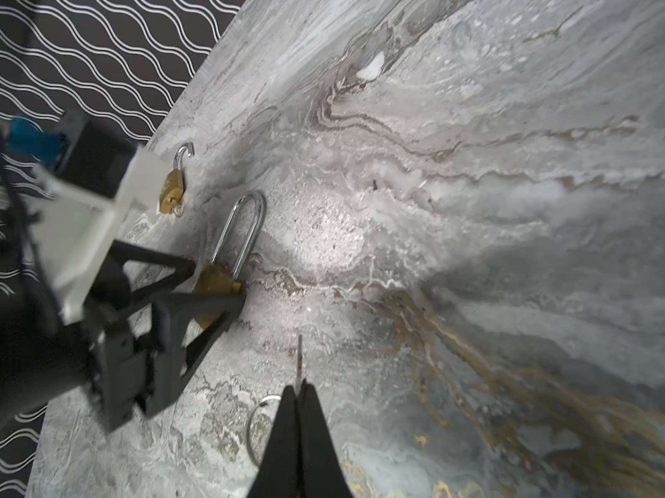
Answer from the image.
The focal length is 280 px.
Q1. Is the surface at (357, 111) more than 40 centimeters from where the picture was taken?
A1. Nope.

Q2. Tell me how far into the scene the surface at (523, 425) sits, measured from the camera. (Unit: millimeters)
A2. Depth: 109 millimeters.

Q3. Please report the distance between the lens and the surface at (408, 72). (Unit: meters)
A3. The depth is 0.18 meters.

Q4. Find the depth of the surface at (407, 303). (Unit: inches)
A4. Estimated at 6 inches.

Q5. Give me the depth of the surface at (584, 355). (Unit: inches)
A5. Close to 4 inches.

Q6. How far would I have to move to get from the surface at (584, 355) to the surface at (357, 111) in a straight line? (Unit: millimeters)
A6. Straight line: 166 millimeters.

